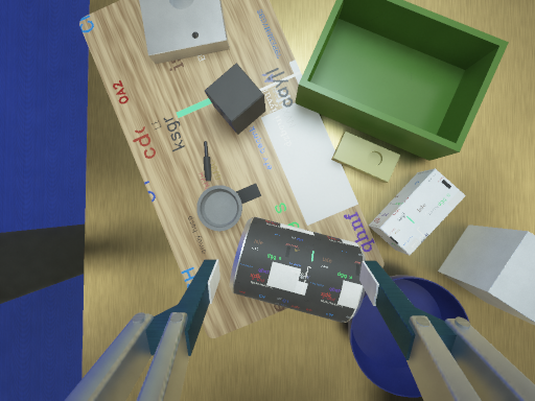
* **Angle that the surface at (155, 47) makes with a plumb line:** 89 deg
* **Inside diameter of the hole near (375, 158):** 0.016 metres
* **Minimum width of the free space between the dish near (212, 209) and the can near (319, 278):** 0.014 metres
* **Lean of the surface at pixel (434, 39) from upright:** 0 deg
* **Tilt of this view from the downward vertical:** 2 deg
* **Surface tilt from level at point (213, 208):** 0 deg
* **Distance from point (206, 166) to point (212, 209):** 0.048 metres
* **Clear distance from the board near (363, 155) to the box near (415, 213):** 0.018 metres
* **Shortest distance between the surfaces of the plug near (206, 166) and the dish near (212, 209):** 0.008 metres
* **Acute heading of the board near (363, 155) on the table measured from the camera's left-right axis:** 24 deg
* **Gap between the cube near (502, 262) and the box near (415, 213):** 0.040 metres
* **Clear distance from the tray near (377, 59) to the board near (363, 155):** 0.010 metres
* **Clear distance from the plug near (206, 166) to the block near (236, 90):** 0.032 metres
